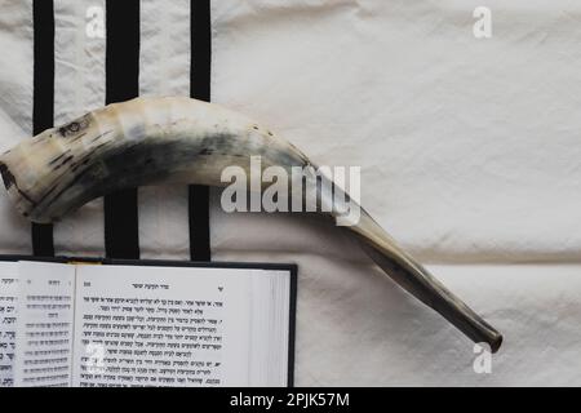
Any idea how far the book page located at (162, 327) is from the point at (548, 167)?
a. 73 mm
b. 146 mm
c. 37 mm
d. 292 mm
d
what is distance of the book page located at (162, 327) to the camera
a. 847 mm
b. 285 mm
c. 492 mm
a
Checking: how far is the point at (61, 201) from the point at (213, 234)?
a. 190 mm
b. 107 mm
b
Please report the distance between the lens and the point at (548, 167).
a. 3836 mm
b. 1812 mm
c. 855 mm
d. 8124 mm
c
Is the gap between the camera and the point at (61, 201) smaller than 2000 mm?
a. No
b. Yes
b
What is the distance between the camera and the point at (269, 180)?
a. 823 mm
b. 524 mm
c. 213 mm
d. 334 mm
a
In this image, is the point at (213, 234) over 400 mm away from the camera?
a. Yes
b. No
a
